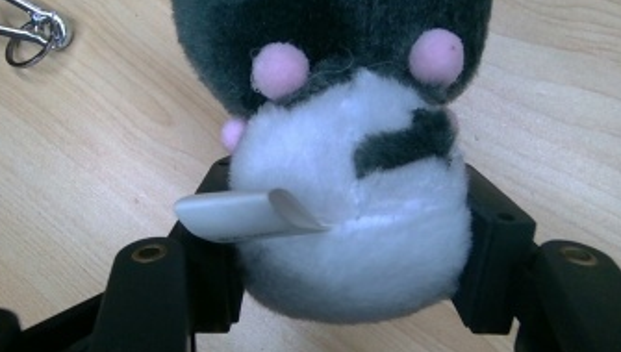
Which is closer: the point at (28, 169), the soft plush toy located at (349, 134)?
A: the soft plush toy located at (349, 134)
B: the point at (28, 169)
A

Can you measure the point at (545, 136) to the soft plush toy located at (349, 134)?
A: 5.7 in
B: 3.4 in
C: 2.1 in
A

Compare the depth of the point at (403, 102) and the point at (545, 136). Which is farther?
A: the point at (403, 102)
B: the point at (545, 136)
B

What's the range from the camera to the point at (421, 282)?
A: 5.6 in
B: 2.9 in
B

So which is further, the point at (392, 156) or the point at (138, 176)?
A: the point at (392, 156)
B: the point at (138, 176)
B

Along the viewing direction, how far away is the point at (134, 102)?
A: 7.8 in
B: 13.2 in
A

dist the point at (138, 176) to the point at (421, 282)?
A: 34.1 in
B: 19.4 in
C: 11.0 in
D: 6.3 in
D

